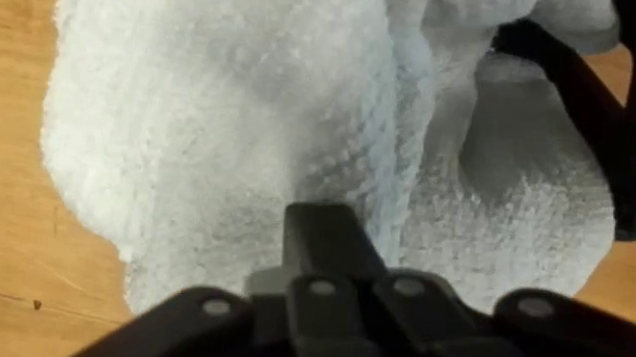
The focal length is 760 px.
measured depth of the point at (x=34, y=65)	33.4cm
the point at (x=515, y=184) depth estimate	20.1cm
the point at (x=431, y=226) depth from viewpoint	19.3cm
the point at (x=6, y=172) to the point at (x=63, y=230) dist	4.1cm
